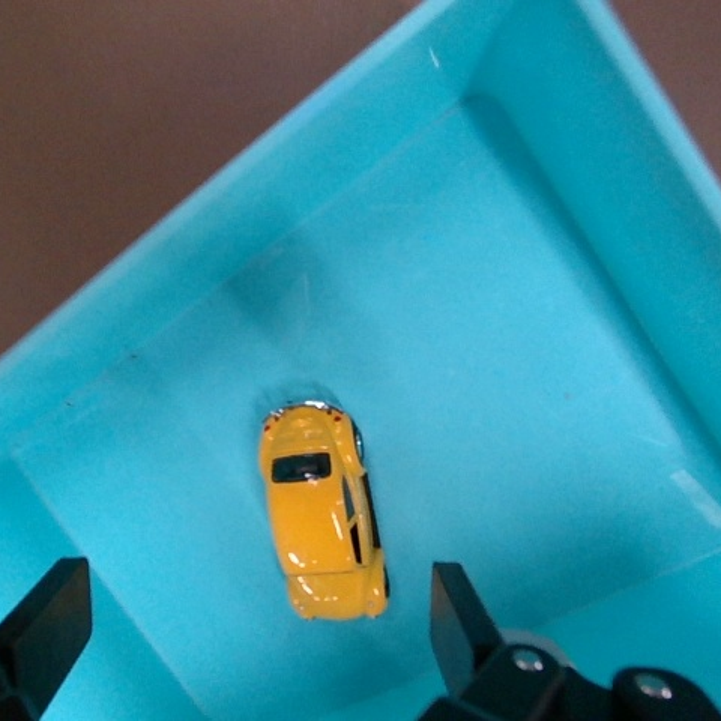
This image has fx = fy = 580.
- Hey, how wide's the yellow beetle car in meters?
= 0.045
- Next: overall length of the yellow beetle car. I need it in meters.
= 0.098
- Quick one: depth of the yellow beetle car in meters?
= 0.237
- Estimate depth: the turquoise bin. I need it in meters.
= 0.242
